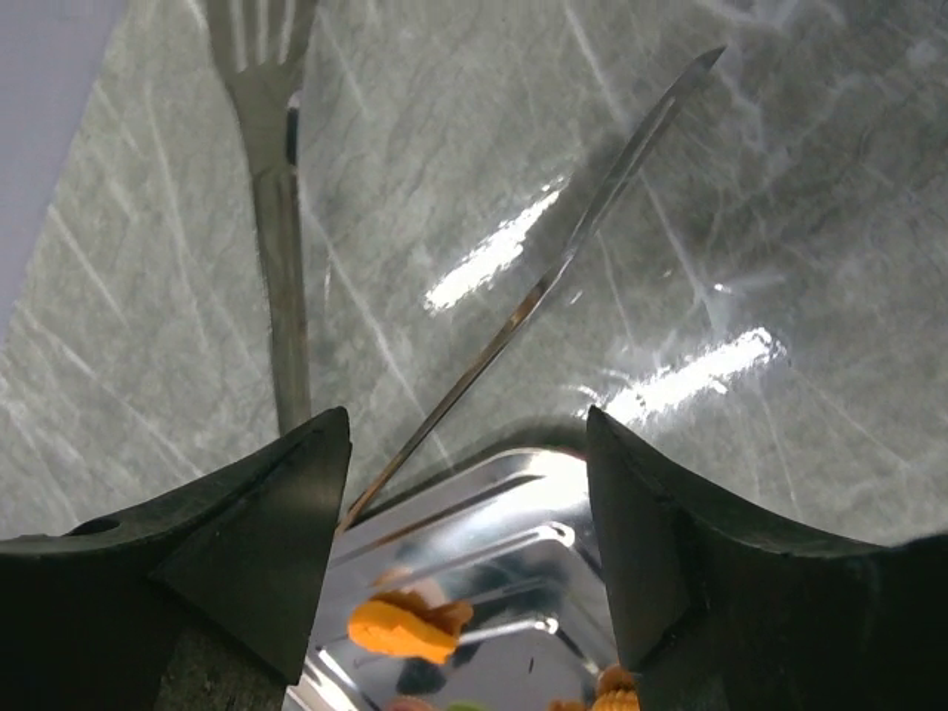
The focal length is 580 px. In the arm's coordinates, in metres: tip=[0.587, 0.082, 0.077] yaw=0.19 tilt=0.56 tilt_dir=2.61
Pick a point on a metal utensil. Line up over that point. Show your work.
Metal utensil: at (667, 110)
Going straight down, the gripper lands at: (542, 332)
Gap right in the picture ≈ 0.031 m
Gap up in the picture ≈ 0.070 m
Picture right, in the arm's axes = (cos(yaw), sin(yaw)) = (cos(0.19), sin(0.19)) = (0.982, 0.189)
Picture up, in the arm's axes = (-sin(yaw), cos(yaw)) = (-0.189, 0.982)
Move = gap right * picture right + gap up * picture up = 0.031 * (0.982, 0.189) + 0.070 * (-0.189, 0.982) = (0.017, 0.075) m
Target = tip + move = (0.587, 0.082) + (0.017, 0.075) = (0.604, 0.157) m
Distance to move = sqrt(0.017^2 + 0.075^2) = 0.077 m
Lined up before moving (within 0.02 m)? 0.077 >= 0.02, so no
